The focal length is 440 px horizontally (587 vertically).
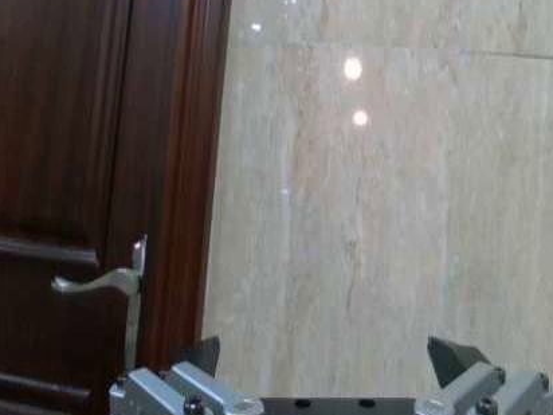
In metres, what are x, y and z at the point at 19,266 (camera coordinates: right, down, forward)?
(-0.359, 0.062, 0.631)

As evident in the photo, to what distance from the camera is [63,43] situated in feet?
2.124

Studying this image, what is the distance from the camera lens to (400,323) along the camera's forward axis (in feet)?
1.389

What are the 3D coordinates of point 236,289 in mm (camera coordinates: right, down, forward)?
(-41, 64, 462)

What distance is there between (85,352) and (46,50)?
332 millimetres

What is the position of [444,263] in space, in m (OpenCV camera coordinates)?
(0.166, 0.041, 0.419)

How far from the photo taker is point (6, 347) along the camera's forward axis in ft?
2.054

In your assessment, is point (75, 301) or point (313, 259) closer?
point (313, 259)

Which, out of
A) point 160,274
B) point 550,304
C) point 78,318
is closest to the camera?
point 550,304

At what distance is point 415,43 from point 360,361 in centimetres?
25.0

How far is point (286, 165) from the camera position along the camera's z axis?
0.461 m

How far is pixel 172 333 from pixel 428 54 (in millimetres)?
339

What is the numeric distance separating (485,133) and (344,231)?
6.22 inches

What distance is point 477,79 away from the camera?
1.399 ft

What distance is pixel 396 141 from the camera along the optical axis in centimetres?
43.8

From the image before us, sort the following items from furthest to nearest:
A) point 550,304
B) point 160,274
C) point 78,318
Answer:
1. point 78,318
2. point 160,274
3. point 550,304

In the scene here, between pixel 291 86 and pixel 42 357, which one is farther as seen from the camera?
pixel 42 357

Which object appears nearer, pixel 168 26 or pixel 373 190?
pixel 373 190

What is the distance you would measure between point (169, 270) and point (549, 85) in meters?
0.408

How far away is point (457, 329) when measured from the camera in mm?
412

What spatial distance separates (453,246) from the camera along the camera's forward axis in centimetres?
41.9

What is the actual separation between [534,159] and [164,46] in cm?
47.3

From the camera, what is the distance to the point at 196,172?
1.512ft
